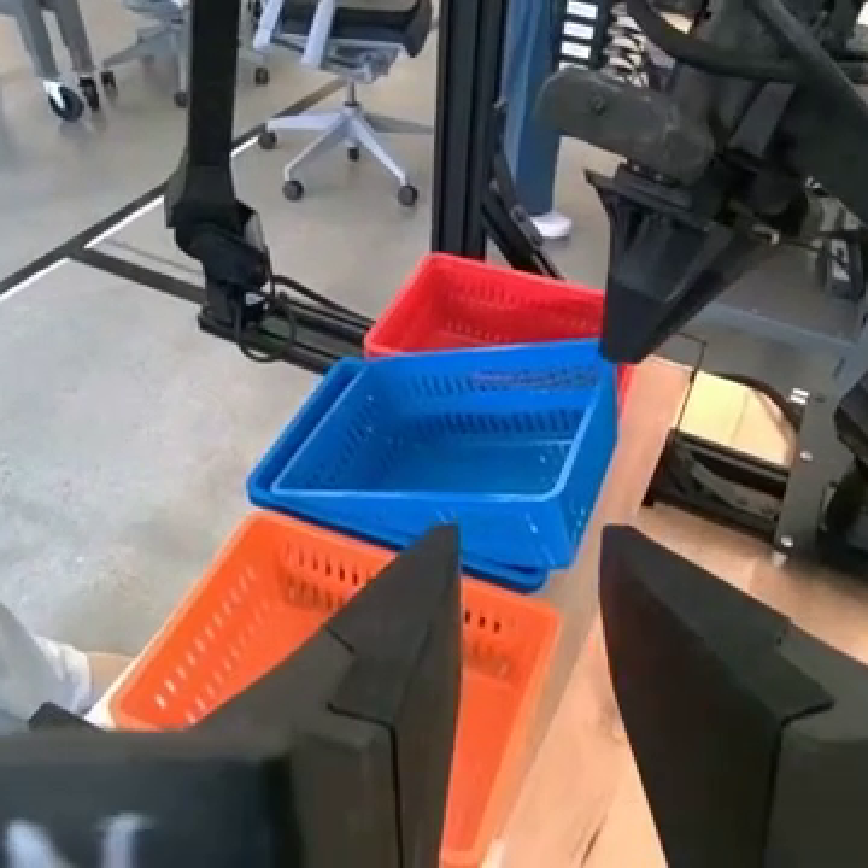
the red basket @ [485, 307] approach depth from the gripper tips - 42.5 centimetres
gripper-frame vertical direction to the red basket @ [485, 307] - down
